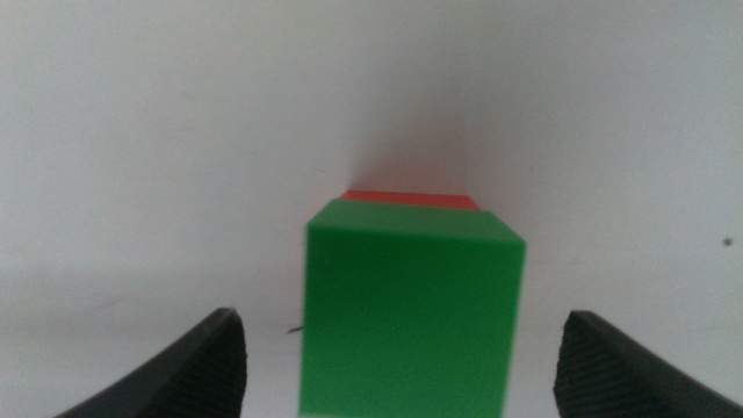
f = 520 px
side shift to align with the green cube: 0.4 centimeters to the right
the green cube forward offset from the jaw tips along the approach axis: 2.3 centimeters
